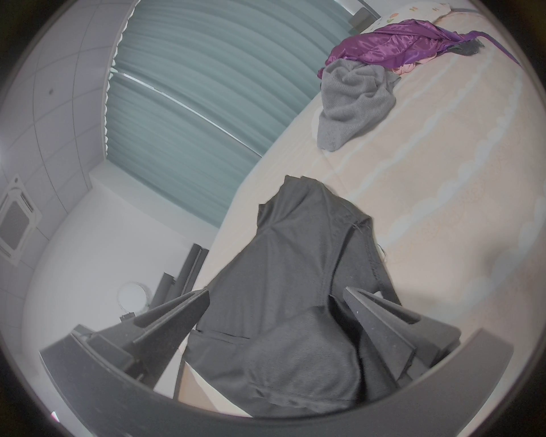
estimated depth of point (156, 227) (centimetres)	197.6
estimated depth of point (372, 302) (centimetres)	6.2
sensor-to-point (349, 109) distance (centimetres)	19.0
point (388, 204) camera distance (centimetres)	12.2
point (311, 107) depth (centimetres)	69.7
